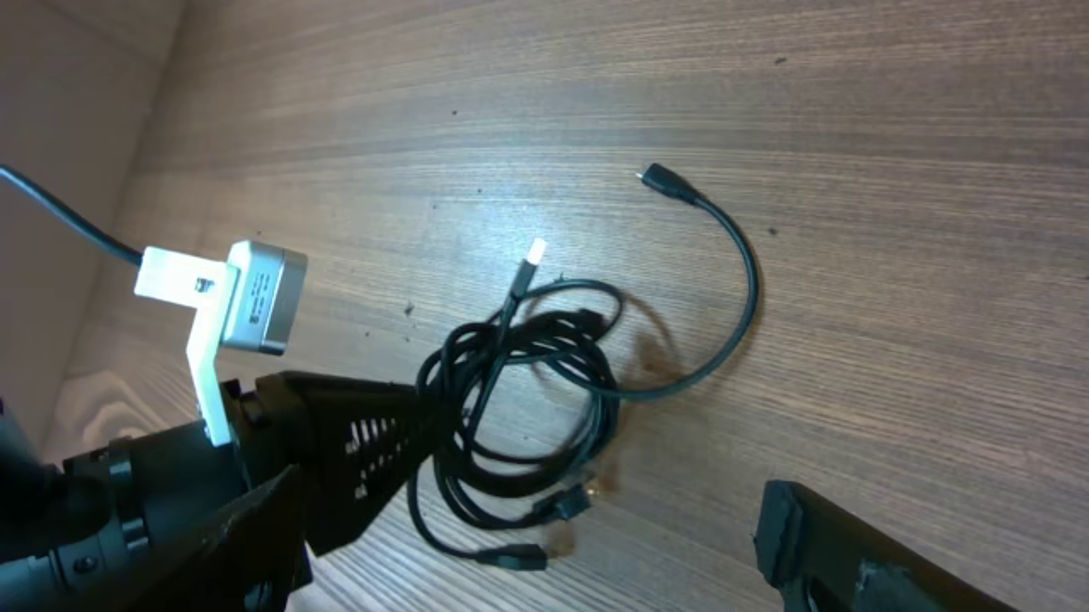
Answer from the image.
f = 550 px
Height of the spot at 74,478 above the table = 9.5 inches
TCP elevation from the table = 9.6 inches
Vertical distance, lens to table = 13.0 inches
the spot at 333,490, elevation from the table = 6.6 inches
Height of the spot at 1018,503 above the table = 0.0 inches
